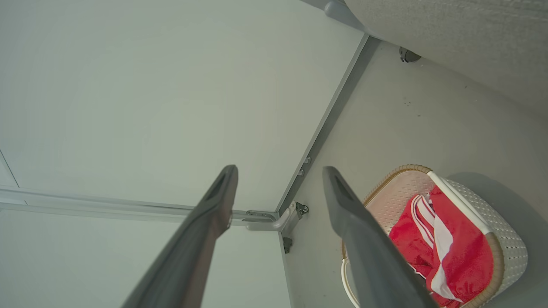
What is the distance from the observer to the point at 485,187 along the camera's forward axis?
0.392 metres

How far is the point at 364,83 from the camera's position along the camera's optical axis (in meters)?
0.772

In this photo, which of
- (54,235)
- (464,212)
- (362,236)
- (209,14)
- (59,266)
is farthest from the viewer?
(54,235)

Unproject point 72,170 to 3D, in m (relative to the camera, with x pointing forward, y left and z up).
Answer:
(0.841, 0.825, -0.069)

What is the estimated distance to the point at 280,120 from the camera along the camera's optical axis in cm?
85.0

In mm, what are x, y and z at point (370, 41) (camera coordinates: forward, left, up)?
(744, -339, 394)

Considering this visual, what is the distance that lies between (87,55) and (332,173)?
0.831 meters

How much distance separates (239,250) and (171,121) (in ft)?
2.016

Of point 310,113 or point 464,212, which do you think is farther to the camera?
point 310,113

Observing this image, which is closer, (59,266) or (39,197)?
(59,266)

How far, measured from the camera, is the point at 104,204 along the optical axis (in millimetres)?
918

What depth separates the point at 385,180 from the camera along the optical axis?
0.432 m

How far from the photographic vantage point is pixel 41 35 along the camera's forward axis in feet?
1.829

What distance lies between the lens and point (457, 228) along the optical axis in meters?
0.351

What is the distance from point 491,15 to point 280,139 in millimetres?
768

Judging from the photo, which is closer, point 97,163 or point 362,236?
point 362,236

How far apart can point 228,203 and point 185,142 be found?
82.7 cm

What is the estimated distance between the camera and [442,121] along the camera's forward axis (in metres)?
0.489

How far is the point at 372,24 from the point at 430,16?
0.573 ft

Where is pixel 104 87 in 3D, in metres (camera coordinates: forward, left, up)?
(0.675, 0.550, 0.215)

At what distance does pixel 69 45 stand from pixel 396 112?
38.09 inches

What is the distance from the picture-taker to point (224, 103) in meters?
0.774

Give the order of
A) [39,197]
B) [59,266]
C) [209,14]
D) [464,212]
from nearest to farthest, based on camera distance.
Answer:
[464,212] → [209,14] → [59,266] → [39,197]
